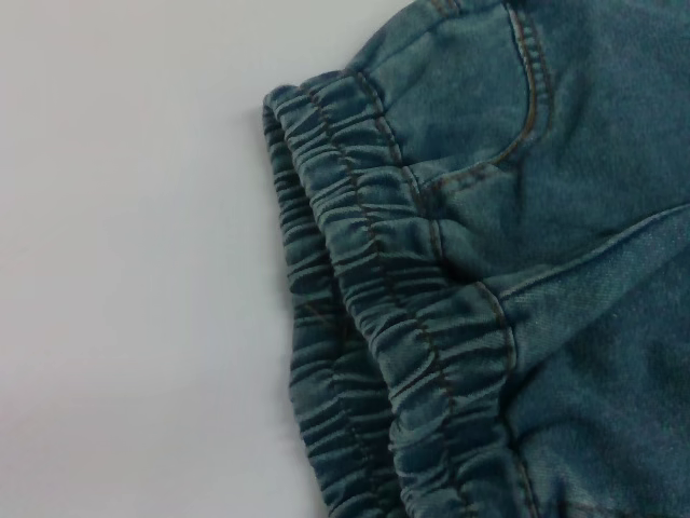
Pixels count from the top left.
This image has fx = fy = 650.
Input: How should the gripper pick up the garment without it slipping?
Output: Pinch a thick fold firmly and lift slowly.
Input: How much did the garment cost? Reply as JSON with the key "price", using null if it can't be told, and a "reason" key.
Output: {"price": null, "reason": "The photo does not show what it cost."}
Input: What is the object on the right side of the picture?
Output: It is a blue denim garment, such as jeans or shorts.
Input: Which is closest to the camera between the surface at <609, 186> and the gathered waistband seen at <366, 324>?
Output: Comparing the surface at <609, 186> and the gathered waistband seen at <366, 324>, the smaller distance from the camera belongs to the gathered waistband seen at <366, 324>.
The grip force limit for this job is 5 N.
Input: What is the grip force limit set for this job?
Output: 5 N
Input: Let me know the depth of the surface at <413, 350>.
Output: The range from the camera to the surface at <413, 350> is 22.0 cm.
